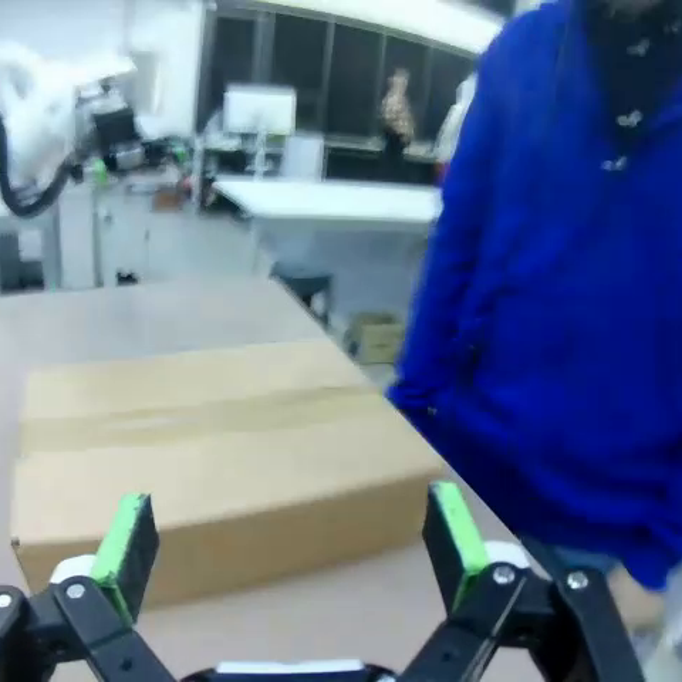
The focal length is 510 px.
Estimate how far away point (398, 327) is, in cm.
262.7
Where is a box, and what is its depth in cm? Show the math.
Position in the image: (374, 337)
Edge pixels: (375, 313), (375, 363)
Span in the image = 363 - 313 = 50 px
Actual span: about 26.5 cm
Depth = focal length * actual span / span in the image = 510 * 26.5 / 50 = 270.3 cm
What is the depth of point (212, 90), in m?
5.545
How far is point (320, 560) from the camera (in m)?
0.425
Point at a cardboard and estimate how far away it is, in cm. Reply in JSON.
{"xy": [273, 458], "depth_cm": 40.8}
